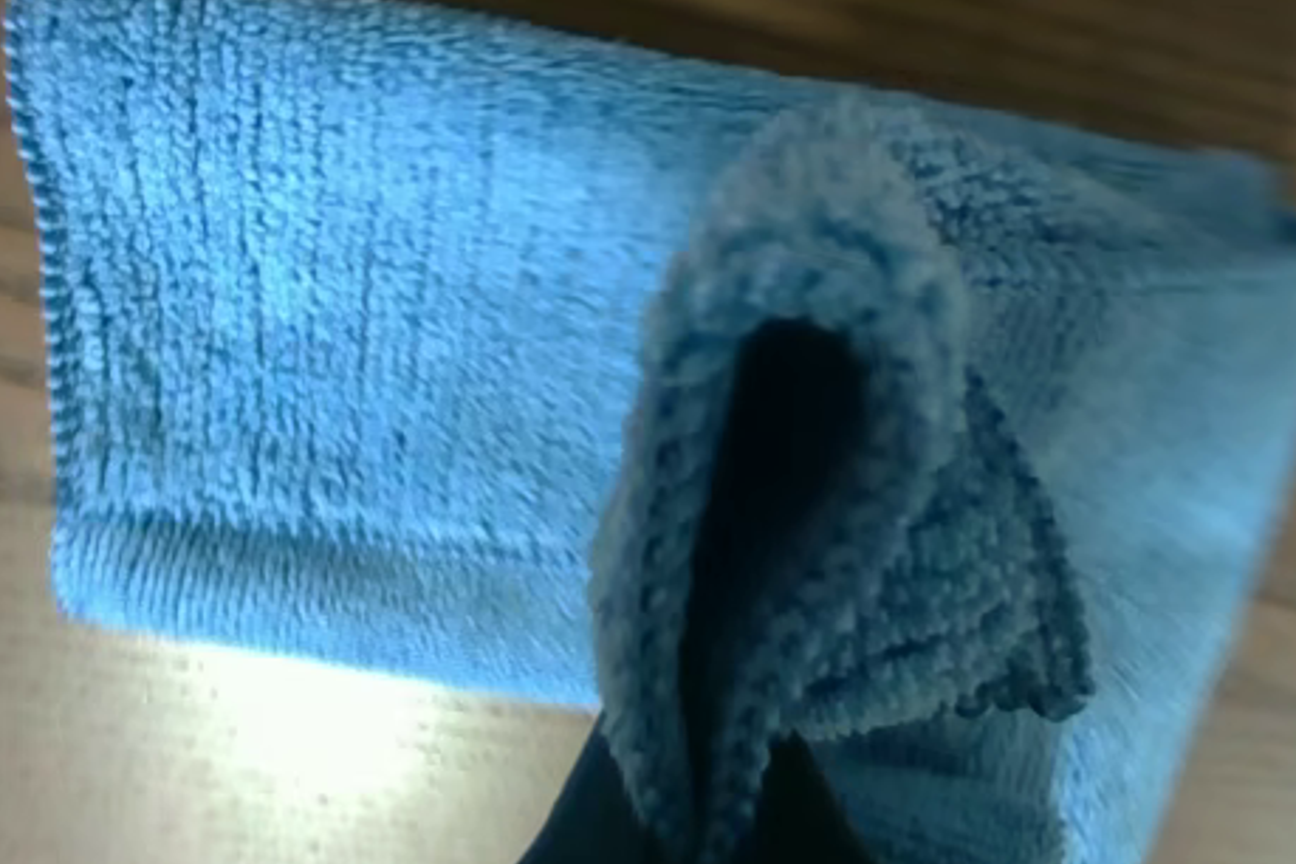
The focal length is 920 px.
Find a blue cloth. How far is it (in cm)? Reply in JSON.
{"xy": [441, 232], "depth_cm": 13.1}
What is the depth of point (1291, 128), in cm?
14.4
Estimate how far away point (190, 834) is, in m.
0.172
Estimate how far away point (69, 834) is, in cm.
17.1
